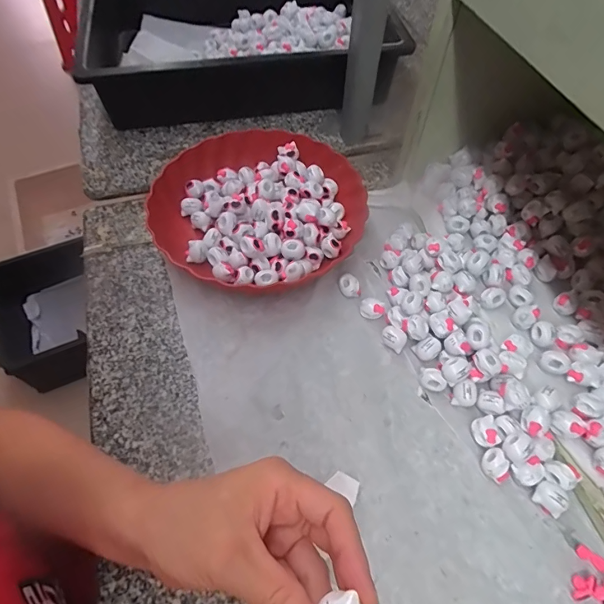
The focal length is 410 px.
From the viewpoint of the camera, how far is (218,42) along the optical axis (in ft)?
2.29

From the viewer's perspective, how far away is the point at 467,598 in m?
0.31

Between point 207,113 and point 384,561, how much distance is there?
642 millimetres

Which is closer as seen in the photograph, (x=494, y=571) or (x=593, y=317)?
(x=494, y=571)

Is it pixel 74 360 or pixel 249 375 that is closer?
pixel 249 375

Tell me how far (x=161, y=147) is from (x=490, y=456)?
0.57 m

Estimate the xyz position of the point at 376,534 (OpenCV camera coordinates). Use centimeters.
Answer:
(6.1, 18.9, 33.1)

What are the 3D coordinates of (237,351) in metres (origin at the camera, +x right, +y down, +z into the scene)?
(-0.066, 0.051, 0.416)

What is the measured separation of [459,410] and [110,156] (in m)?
0.55

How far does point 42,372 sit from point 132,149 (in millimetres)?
784

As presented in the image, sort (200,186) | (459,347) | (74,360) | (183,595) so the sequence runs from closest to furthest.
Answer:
1. (183,595)
2. (459,347)
3. (200,186)
4. (74,360)

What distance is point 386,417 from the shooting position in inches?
15.12

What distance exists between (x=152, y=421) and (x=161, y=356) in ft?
0.21

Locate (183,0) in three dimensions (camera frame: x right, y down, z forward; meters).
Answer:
(-0.228, -0.581, 0.784)

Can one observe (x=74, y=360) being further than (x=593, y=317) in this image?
Yes

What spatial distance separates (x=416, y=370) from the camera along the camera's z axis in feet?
1.35

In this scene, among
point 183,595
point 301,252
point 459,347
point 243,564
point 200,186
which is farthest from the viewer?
point 200,186

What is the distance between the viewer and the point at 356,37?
0.49 metres

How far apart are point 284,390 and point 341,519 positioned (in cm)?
19.6

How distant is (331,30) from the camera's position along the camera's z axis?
24.33 inches

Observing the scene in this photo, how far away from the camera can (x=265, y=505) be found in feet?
0.67

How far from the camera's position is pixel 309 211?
44.7cm

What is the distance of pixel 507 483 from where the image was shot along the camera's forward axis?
1.157 feet
